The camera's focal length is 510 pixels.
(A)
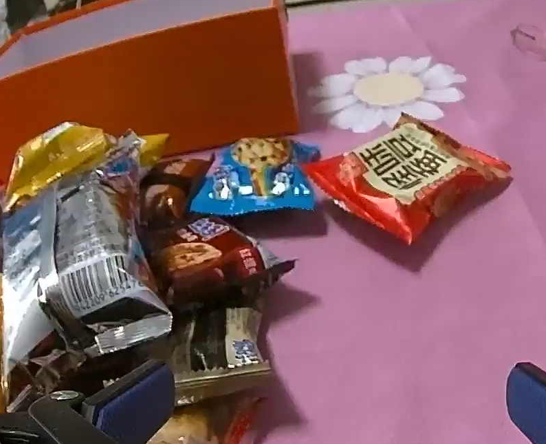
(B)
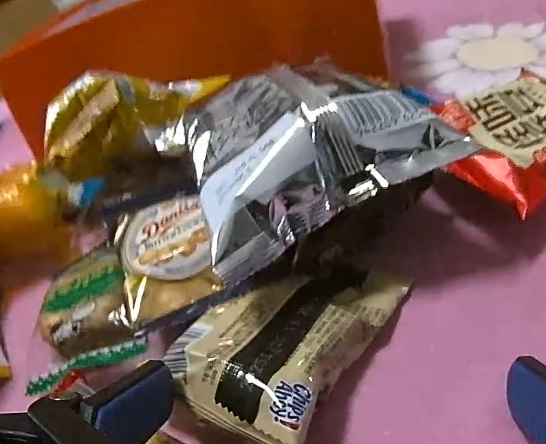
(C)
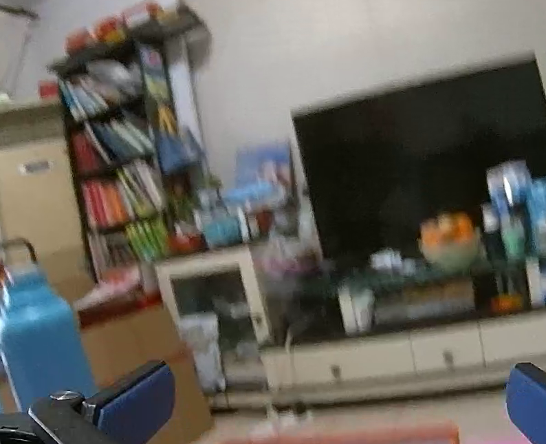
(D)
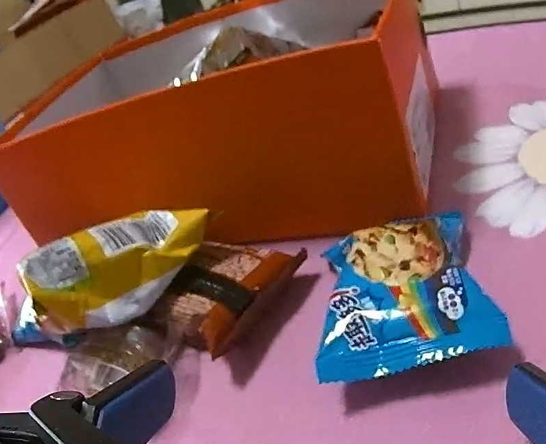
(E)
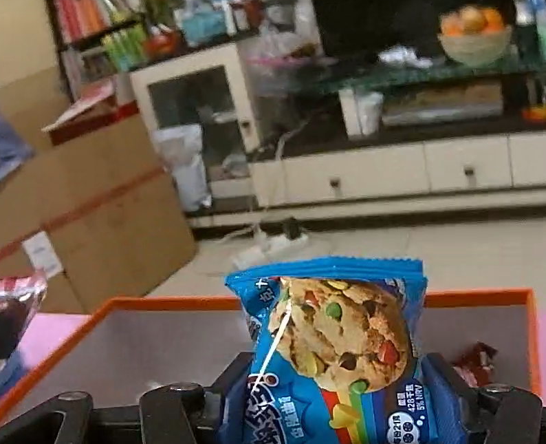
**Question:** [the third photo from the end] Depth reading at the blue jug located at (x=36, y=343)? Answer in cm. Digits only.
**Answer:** 60.7

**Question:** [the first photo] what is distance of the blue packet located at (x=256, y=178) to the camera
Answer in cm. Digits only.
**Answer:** 31.1

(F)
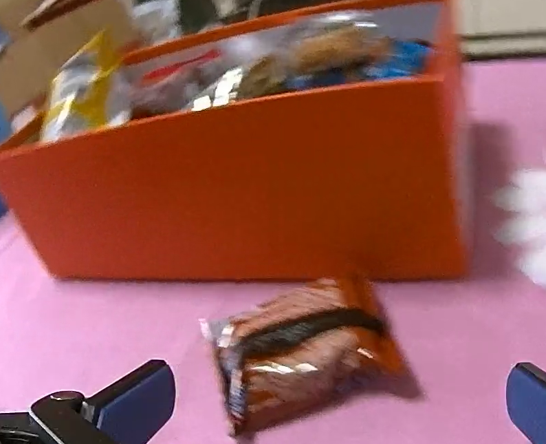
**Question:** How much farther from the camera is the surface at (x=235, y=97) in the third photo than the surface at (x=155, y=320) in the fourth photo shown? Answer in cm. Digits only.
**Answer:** 237.6

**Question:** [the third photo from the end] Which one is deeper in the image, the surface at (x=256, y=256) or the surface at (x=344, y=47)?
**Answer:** surface at (x=256, y=256)

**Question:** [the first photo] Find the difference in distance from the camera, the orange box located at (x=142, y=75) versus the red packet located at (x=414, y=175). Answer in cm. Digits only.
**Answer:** 6.9

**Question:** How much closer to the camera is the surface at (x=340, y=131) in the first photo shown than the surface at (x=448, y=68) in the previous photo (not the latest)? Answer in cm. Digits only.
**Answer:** 99.1

